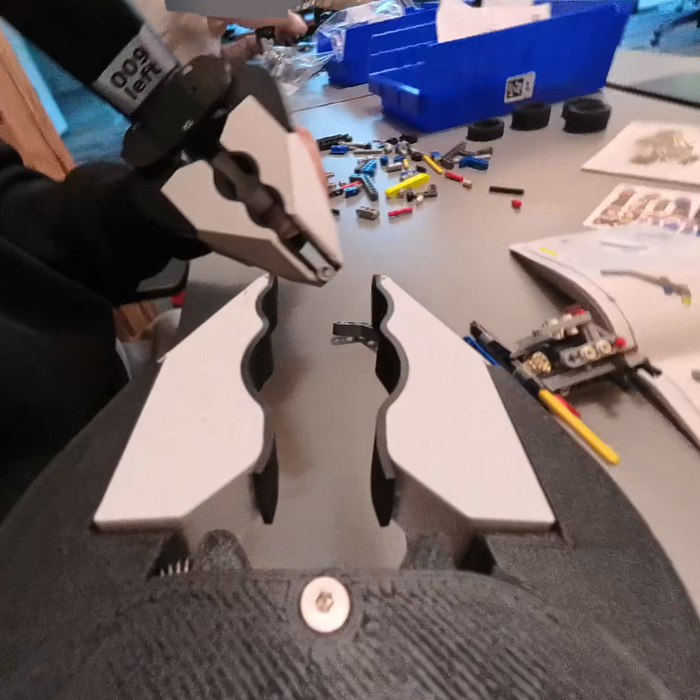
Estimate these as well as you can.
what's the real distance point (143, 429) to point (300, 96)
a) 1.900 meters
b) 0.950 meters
b

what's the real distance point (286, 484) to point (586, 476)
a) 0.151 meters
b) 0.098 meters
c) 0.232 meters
a

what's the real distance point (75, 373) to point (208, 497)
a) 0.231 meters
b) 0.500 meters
a

